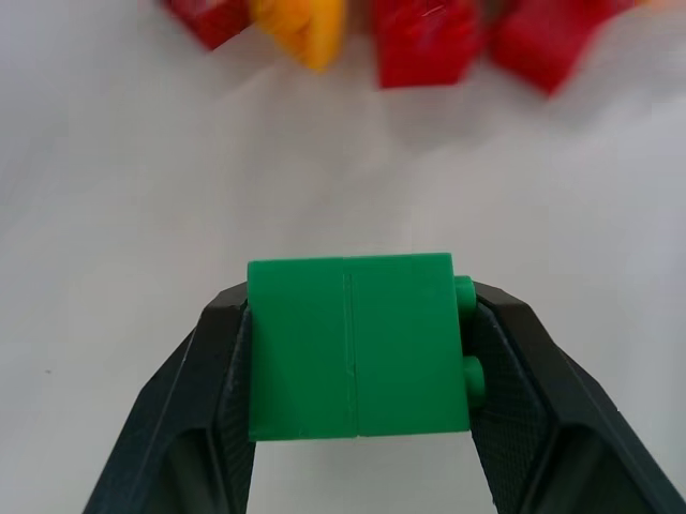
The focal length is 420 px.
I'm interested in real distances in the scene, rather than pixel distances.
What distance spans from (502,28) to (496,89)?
0.020 m

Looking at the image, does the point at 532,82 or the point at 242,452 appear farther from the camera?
the point at 532,82

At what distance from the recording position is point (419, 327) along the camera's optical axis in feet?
0.255

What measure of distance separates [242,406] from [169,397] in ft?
0.044

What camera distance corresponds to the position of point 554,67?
0.142 meters

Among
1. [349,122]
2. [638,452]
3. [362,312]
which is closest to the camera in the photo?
[638,452]

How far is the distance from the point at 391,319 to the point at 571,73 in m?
0.119

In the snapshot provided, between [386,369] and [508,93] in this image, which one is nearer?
[386,369]

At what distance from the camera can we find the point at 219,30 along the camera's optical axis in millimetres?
146

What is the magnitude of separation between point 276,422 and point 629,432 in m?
0.055

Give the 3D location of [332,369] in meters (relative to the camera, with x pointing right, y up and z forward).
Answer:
(-0.001, -0.021, 0.077)

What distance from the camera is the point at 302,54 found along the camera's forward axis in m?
0.144

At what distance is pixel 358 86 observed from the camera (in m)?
0.148

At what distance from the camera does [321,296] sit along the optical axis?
80mm

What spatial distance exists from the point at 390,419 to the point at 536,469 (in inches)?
0.94

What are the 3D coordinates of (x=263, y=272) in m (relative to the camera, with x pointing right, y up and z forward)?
(-0.014, -0.003, 0.082)

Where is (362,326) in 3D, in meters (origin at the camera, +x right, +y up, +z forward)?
(0.005, -0.013, 0.078)

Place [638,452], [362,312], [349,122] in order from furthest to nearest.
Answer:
[349,122], [362,312], [638,452]

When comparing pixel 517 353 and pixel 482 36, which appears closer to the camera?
pixel 517 353

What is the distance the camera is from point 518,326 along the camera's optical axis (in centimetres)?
7.2

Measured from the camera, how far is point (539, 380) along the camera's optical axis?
62 mm

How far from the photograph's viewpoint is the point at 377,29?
139mm

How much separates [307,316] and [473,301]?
0.105 feet
